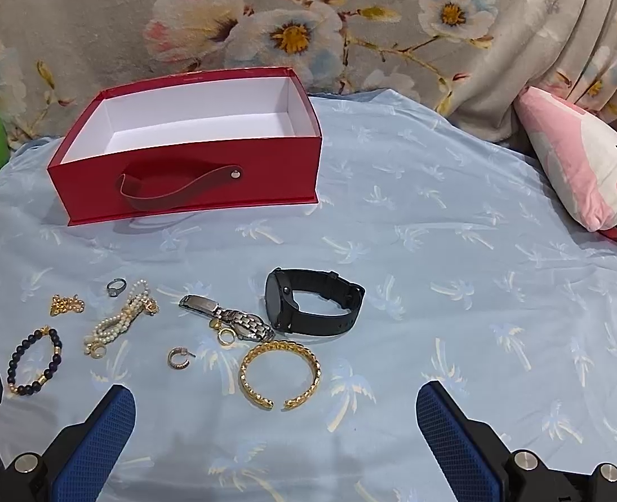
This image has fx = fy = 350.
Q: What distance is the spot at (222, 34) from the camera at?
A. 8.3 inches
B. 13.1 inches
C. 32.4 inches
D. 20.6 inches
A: D.
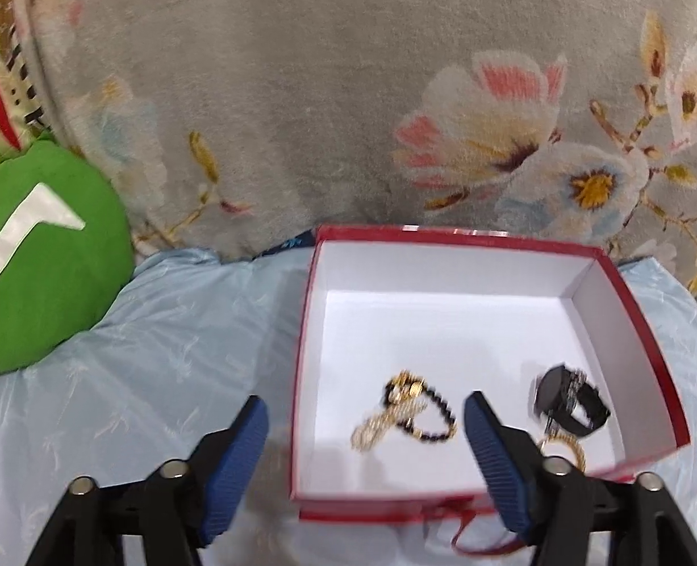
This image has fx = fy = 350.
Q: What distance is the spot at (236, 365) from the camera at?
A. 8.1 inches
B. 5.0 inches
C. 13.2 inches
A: C.
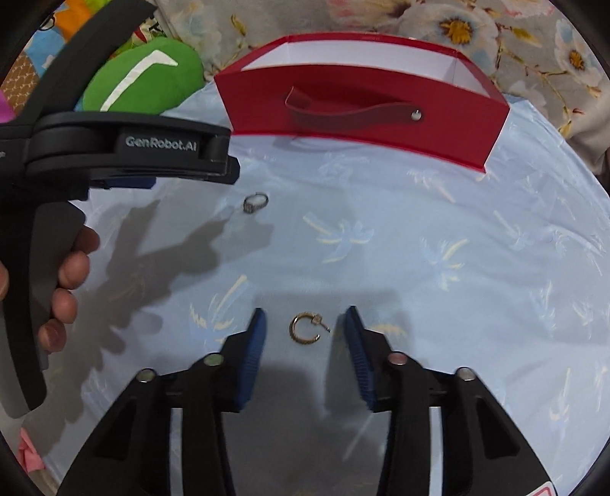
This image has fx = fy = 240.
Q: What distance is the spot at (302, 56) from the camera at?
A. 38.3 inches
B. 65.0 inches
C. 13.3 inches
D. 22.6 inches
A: C.
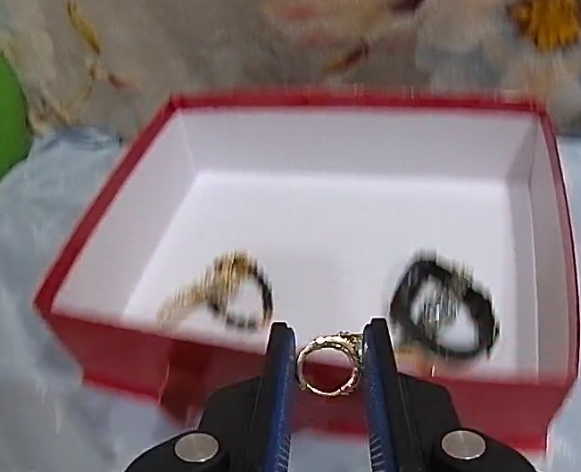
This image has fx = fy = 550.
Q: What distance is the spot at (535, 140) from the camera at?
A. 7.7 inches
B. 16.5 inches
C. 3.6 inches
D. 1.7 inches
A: B.
